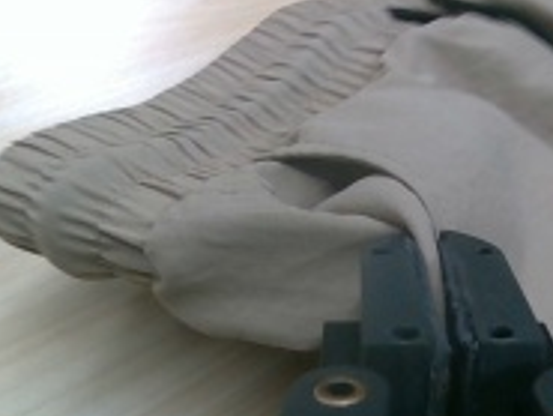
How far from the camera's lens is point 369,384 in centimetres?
7.2

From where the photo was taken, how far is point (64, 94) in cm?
21.9

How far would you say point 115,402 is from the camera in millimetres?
160

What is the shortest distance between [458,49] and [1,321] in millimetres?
172

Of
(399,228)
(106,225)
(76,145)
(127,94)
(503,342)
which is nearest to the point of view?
(503,342)

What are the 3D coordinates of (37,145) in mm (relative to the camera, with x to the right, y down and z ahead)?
(-59, -15, 173)

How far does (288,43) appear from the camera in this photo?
236mm

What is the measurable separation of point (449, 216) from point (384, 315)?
76 mm

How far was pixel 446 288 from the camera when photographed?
0.095 m

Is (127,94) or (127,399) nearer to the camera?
(127,399)

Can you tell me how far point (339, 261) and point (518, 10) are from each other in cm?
18.3

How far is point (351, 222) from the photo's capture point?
12.7 centimetres

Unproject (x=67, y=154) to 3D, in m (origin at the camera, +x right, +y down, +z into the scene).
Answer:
(-0.051, -0.013, 0.172)

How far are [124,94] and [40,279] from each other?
0.073 metres

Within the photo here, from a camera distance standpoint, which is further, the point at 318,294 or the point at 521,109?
the point at 521,109

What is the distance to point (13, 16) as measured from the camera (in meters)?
0.238

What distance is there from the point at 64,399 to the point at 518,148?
0.480ft

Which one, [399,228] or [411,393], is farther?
[399,228]

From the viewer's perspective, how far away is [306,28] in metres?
0.240

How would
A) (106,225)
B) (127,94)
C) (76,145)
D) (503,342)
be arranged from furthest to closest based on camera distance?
(127,94) → (76,145) → (106,225) → (503,342)

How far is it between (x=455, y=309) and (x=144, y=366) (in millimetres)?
102

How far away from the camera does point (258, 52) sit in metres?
0.232

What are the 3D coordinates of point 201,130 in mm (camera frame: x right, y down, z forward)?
(-21, -23, 201)
